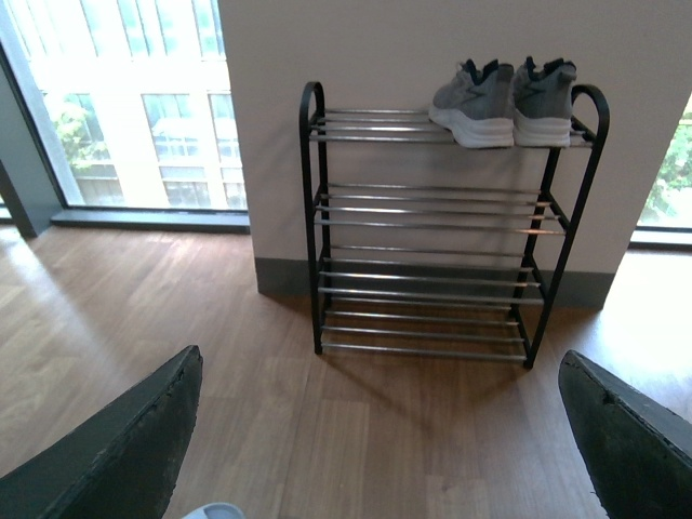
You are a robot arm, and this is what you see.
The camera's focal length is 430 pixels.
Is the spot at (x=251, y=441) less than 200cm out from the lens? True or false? true
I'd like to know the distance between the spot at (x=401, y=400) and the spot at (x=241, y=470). 34.0cm
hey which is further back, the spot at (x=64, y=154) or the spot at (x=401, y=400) the spot at (x=64, y=154)
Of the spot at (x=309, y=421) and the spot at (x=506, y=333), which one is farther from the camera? the spot at (x=506, y=333)
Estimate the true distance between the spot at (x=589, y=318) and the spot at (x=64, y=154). 179.5cm
